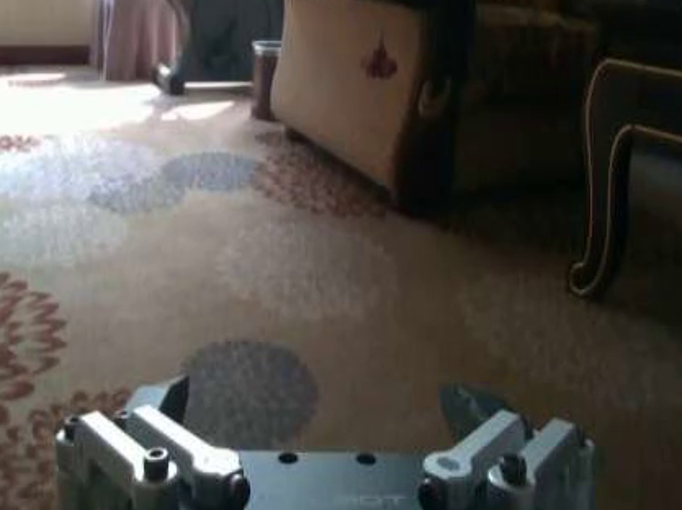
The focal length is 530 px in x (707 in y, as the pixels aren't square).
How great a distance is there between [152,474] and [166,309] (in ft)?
3.229

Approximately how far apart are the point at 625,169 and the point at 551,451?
122.4 centimetres

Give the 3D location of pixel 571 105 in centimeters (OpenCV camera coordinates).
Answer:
(74.7, -37.0, 180.1)

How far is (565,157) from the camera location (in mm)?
1865

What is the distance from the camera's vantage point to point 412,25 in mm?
1477

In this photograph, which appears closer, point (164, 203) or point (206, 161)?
point (164, 203)

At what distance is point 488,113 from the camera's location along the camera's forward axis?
1.644 meters

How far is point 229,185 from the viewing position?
1.676 metres

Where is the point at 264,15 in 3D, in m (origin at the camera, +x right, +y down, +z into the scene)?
(-0.447, -1.032, 2.971)

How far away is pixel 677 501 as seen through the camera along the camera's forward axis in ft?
2.697

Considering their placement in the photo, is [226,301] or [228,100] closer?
[226,301]

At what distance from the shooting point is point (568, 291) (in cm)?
132.7

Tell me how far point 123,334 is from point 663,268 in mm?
1362

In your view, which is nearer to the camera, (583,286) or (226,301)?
(226,301)

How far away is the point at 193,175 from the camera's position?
1720mm

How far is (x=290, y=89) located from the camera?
6.847 ft

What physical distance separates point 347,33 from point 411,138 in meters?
0.381

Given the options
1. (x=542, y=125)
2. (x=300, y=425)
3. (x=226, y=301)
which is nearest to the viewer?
(x=300, y=425)

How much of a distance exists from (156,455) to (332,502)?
1.89 inches

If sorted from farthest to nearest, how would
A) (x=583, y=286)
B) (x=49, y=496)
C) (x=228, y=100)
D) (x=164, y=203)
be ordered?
(x=228, y=100) > (x=164, y=203) > (x=583, y=286) > (x=49, y=496)

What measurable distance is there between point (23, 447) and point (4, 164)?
1204 millimetres

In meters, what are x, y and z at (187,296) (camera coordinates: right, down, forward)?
(-0.331, 0.066, 1.113)

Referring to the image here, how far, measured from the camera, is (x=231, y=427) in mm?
822
